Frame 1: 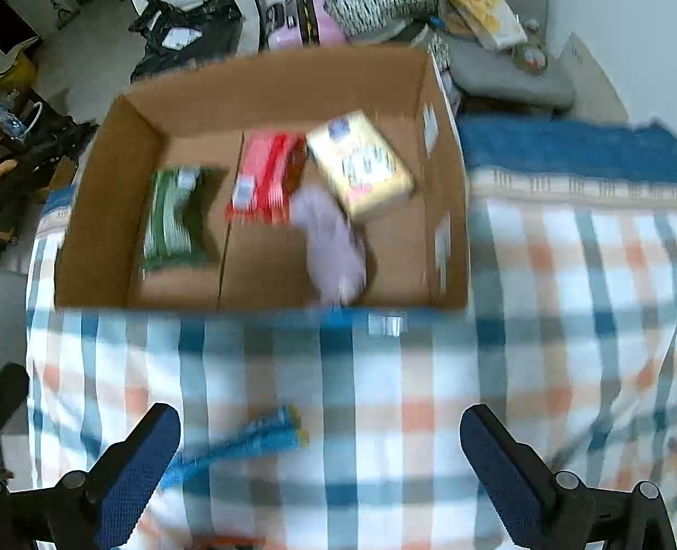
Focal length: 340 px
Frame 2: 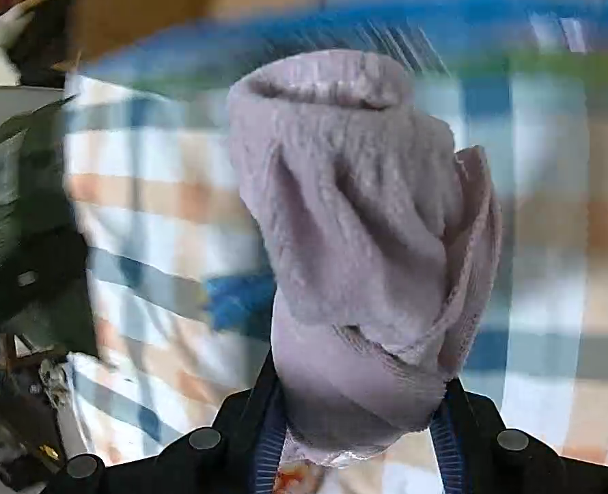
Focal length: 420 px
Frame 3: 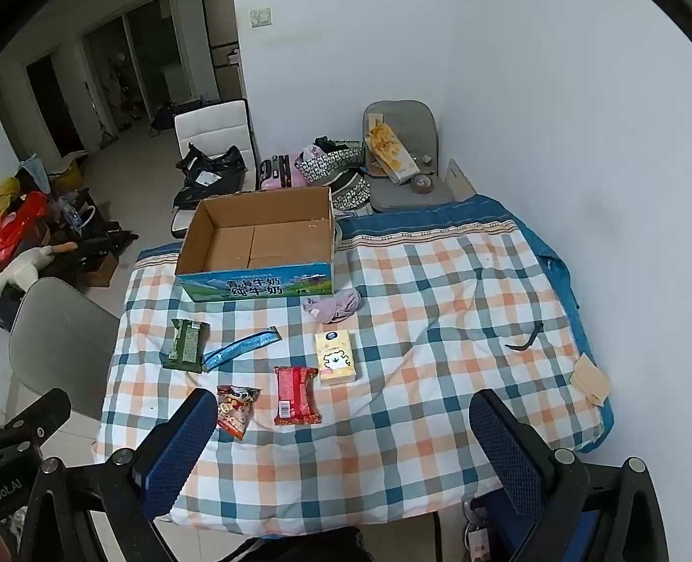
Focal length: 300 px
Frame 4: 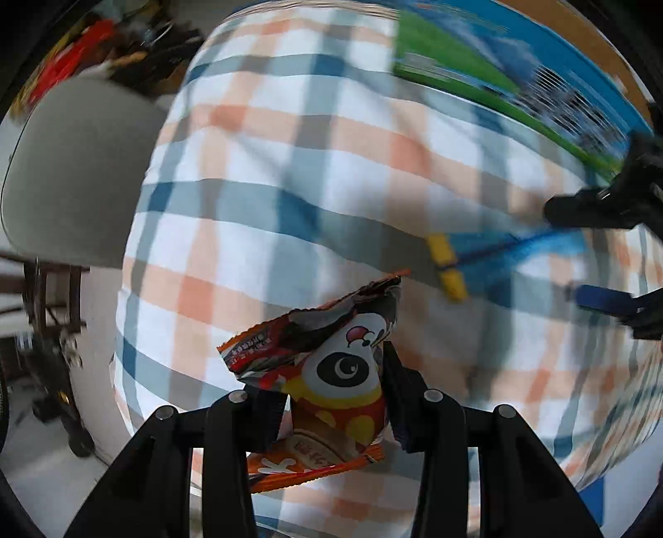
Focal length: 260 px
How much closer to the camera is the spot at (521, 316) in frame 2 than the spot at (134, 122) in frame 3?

338.1 centimetres.

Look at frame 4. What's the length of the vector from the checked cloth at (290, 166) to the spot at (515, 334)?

21.1 centimetres.

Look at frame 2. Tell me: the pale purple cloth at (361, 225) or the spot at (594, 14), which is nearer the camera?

The pale purple cloth at (361, 225).

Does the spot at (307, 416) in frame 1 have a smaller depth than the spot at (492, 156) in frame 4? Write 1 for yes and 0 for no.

0

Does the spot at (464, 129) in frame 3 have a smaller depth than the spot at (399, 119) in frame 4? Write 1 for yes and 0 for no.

0

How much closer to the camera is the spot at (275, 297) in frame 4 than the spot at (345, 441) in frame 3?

30.6 centimetres.

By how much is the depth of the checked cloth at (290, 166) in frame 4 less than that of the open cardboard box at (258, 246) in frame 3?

57.4 centimetres.

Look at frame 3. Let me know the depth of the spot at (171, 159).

255.3 centimetres.

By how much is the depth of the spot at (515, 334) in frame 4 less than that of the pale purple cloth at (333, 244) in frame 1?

12.5 centimetres.

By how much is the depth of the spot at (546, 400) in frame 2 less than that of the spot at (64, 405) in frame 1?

7.8 centimetres.

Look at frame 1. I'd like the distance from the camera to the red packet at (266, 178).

32.3 centimetres.

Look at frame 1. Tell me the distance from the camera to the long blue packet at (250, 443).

26.9 centimetres.

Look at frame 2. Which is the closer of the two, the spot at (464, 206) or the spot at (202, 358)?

The spot at (464, 206).

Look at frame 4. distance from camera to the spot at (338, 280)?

15.8 centimetres.

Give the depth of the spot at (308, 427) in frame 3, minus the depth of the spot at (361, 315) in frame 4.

38.7 centimetres.

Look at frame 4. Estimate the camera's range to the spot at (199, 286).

17.0 centimetres.

